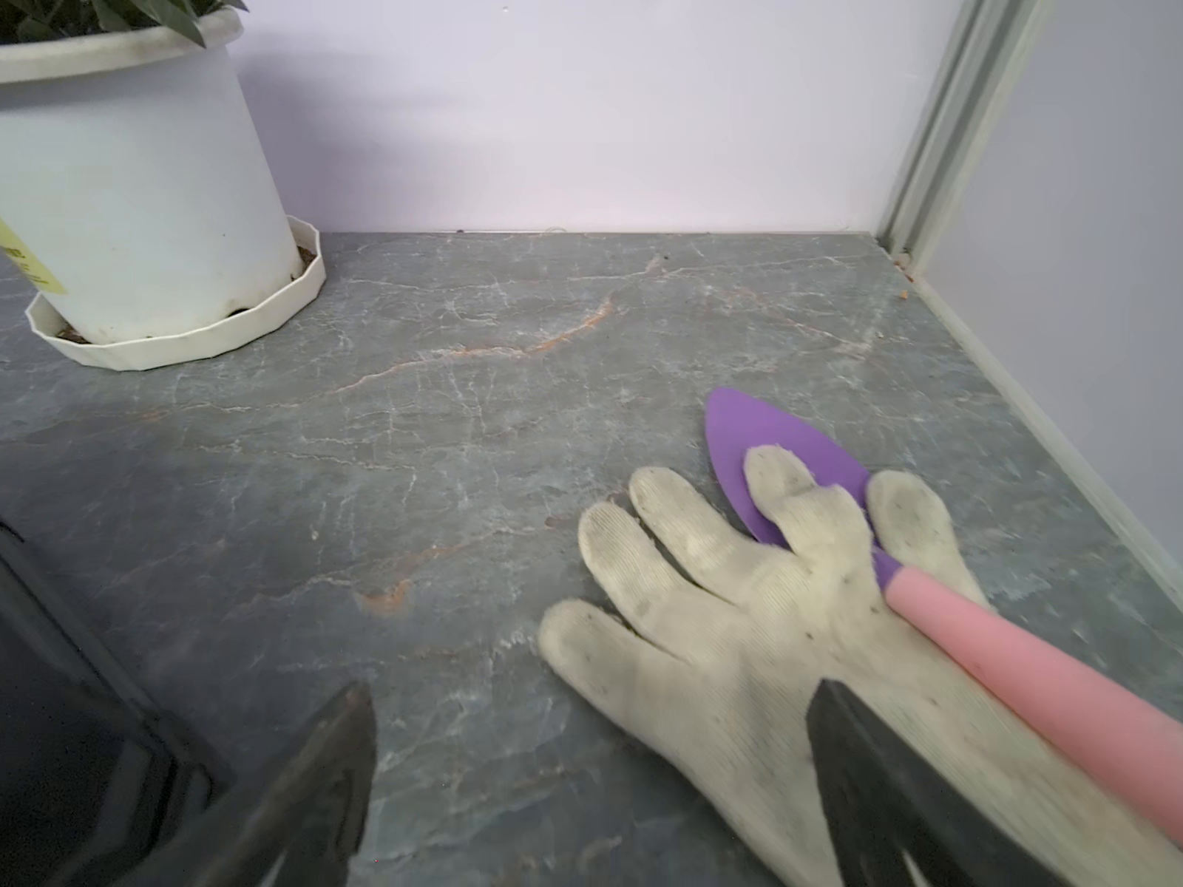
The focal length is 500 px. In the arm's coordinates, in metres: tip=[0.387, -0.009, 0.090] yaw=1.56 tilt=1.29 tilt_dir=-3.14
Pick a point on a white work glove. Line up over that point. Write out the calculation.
White work glove: at (758, 630)
Going straight down, the gripper lands at: (597, 818)
Error right in the image: about 0.054 m
Error up in the image: about 0.046 m
Image right, in the arm's axes = (cos(yaw), sin(yaw)) = (cos(1.56), sin(1.56)) = (0.011, 1.000)
Image up, in the arm's axes = (-sin(yaw), cos(yaw)) = (-1.000, 0.011)
Move = error right * image right + error up * image up = 0.054 * (0.011, 1.000) + 0.046 * (-1.000, 0.011) = (-0.045, 0.055) m
Target = tip + move = (0.387, -0.009) + (-0.045, 0.055) = (0.342, 0.046) m
Length of the move = sqrt((-0.045)^2 + 0.055^2) = 0.071 m
Lined up to begin with (within 0.02 m)? 0.071 >= 0.02, so no
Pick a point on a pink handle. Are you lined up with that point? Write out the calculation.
Pink handle: at (1028, 652)
Going straight down, the gripper lands at: (597, 818)
Error right in the image: about 0.134 m
Error up in the image: about 0.036 m
Image right, in the arm's axes = (cos(yaw), sin(yaw)) = (cos(1.56), sin(1.56)) = (0.011, 1.000)
Image up, in the arm's axes = (-sin(yaw), cos(yaw)) = (-1.000, 0.011)
Move = error right * image right + error up * image up = 0.134 * (0.011, 1.000) + 0.036 * (-1.000, 0.011) = (-0.035, 0.134) m
Target = tip + move = (0.387, -0.009) + (-0.035, 0.134) = (0.352, 0.125) m
Length of the move = sqrt((-0.035)^2 + 0.134^2) = 0.138 m
Lined up (within 0.02 m)? 0.138 >= 0.02, so no
